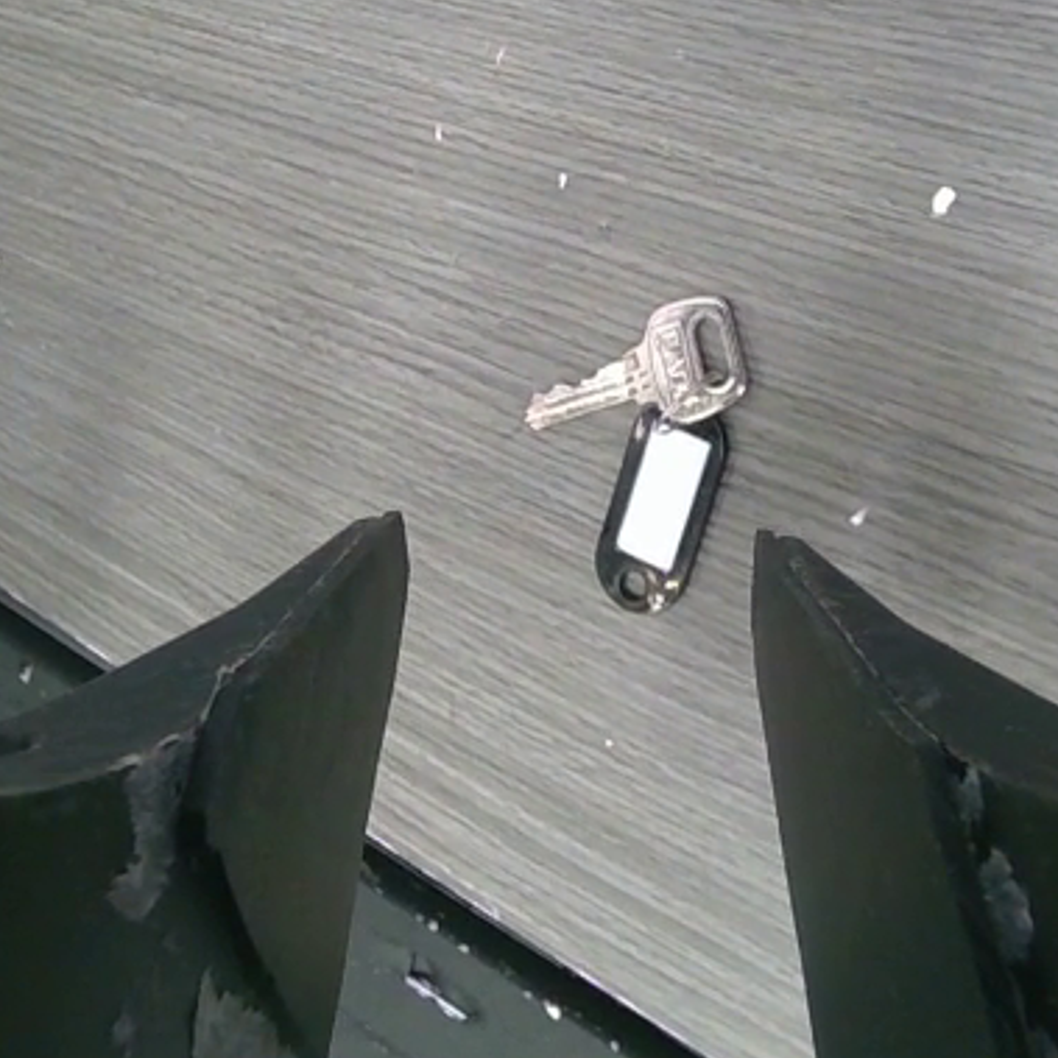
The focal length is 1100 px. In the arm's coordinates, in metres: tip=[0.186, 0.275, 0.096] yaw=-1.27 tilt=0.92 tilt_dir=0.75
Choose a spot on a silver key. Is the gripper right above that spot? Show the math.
Silver key: at (660, 375)
Where the gripper would land: (777, 494)
Gap right in the image ≈ -0.025 m
Gap up in the image ≈ 0.024 m
Image right, in the arm's axes = (cos(yaw), sin(yaw)) = (cos(-1.27), sin(-1.27)) = (0.296, -0.955)
Image up, in the arm's axes = (-sin(yaw), cos(yaw)) = (0.955, 0.296)
Move = gap right * image right + gap up * image up = -0.025 * (0.296, -0.955) + 0.024 * (0.955, 0.296) = (0.016, 0.031) m
New position = tip + move = (0.186, 0.275) + (0.016, 0.031) = (0.202, 0.306) m
Length of the move = sqrt(0.016^2 + 0.031^2) = 0.035 m
Lined up (within 0.02 m)? 0.035 >= 0.02, so no
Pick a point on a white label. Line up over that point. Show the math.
White label: at (674, 464)
Where the gripper would land: (777, 494)
Gap right in the image ≈ -0.021 m
Gap up in the image ≈ 0.006 m
Image right, in the arm's axes = (cos(yaw), sin(yaw)) = (cos(-1.27), sin(-1.27)) = (0.296, -0.955)
Image up, in the arm's axes = (-sin(yaw), cos(yaw)) = (0.955, 0.296)
Move = gap right * image right + gap up * image up = -0.021 * (0.296, -0.955) + 0.006 * (0.955, 0.296) = (0.000, 0.022) m
New position = tip + move = (0.186, 0.275) + (0.000, 0.022) = (0.186, 0.297) m
Length of the move = sqrt(0.000^2 + 0.022^2) = 0.022 m
Lined up before moving (within 0.02 m)? 0.022 >= 0.02, so no
